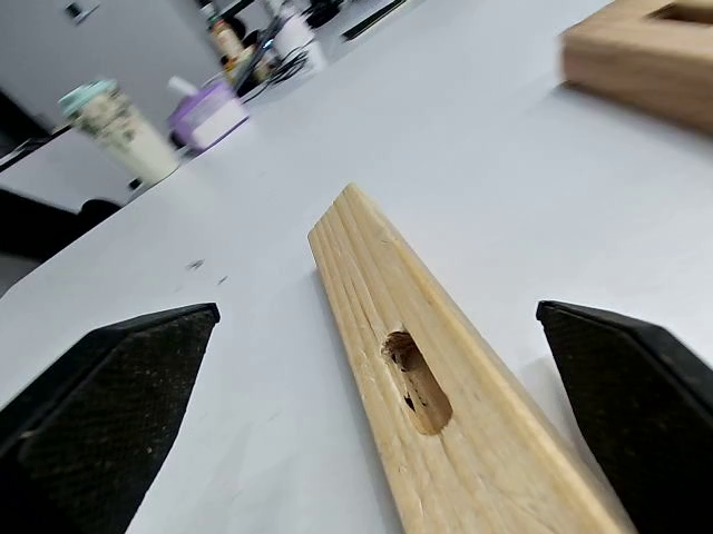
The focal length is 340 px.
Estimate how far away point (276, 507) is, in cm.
11.5
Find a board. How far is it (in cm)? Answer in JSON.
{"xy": [476, 461], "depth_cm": 7.5}
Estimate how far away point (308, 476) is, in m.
0.118
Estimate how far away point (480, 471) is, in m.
0.074
